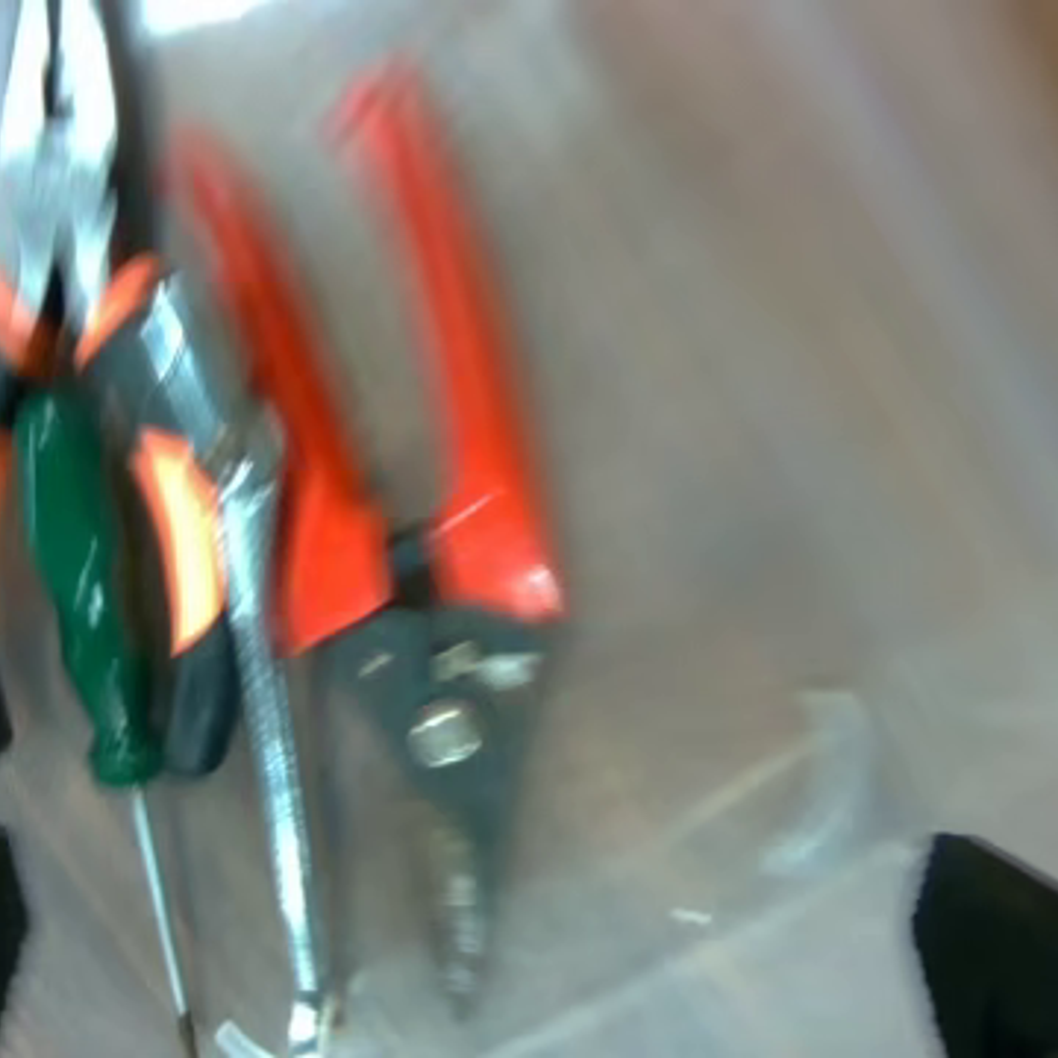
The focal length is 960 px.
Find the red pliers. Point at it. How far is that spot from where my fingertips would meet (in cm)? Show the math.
Where the fingertips would meet: at (465, 876), depth ≈ 9.5 cm
Red pliers: at (421, 606), depth ≈ 17.6 cm
Ahead = object depth - fingertip depth = 17.6 - 9.5 = 8.1 cm
Right of the fingertips ≈ -0.8 cm
Down from the fingertips ≈ -2.0 cm
Straight-line distance = sqrt(ahead^2 + right^2 + down^2) = sqrt(8.1^2 + (-0.8)^2 + (-2.0)^2) = 8.4 cm
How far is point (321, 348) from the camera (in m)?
0.18
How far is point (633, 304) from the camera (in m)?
0.18
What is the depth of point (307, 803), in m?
0.20
